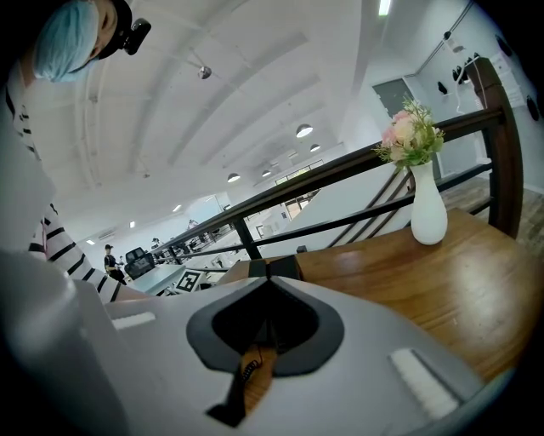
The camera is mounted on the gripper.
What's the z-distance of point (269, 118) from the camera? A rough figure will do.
3.92 m from the camera.
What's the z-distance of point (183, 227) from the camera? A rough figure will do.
5.33 m from the camera.
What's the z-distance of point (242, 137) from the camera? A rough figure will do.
4.48 m from the camera.
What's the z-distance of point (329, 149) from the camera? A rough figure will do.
4.95 m from the camera.
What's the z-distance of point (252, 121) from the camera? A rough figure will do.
3.92 m from the camera.
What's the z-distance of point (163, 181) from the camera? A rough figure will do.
4.28 m from the camera.
